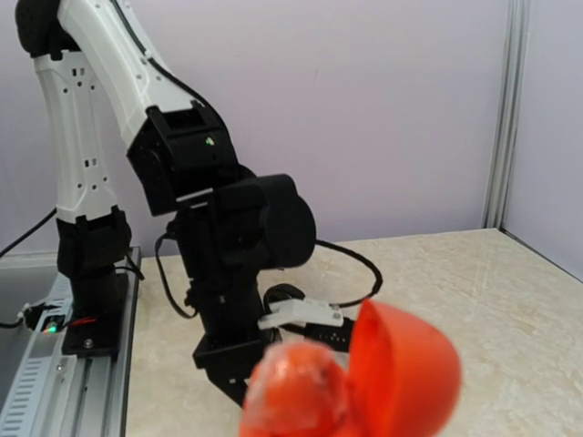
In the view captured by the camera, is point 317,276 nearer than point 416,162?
Yes

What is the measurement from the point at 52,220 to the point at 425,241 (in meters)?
0.679

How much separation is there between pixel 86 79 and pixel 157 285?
32.7 centimetres

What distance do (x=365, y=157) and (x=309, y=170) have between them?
112mm

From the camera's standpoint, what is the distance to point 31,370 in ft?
1.573

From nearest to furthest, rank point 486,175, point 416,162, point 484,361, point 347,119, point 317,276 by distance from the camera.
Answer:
point 484,361, point 317,276, point 347,119, point 416,162, point 486,175

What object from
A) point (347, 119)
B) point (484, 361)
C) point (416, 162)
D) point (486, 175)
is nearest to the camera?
point (484, 361)

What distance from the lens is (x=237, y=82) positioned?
0.757 metres

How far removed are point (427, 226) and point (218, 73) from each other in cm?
52.6

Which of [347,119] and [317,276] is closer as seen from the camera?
[317,276]

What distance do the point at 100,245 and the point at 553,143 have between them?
2.574ft

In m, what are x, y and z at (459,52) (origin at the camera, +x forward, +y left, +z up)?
(0.832, -0.331, 0.319)

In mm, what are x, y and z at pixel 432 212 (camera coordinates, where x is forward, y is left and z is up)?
(943, -303, 13)

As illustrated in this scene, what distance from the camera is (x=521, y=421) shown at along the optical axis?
422mm

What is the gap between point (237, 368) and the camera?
373 mm

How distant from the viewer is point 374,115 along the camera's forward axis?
0.835 m

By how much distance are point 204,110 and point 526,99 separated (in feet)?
2.382

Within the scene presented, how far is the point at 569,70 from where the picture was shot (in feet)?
2.380

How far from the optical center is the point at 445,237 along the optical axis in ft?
2.880

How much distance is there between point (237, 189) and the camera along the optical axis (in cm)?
34.3

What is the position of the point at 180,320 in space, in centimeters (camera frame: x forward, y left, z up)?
(60.0, 14.0, -13.4)

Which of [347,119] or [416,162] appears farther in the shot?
[416,162]

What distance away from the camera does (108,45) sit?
38.3 cm
